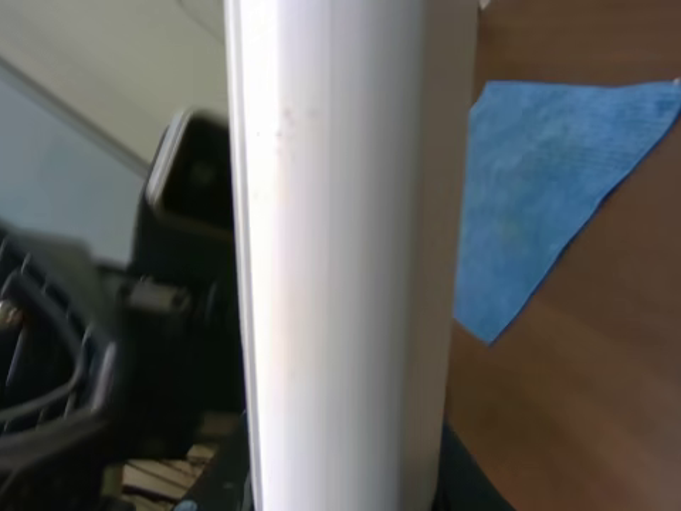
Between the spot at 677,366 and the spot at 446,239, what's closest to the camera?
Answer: the spot at 446,239
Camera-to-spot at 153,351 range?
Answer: ~16.5 cm
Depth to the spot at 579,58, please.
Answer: ~56.6 cm
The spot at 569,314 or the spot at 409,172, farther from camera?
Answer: the spot at 569,314
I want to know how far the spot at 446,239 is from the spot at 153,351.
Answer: ~13.7 cm
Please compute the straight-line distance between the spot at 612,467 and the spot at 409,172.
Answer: ~35.0 cm
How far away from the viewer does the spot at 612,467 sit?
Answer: ~31.4 cm
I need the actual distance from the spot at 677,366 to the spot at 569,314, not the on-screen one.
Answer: ~9.0 cm
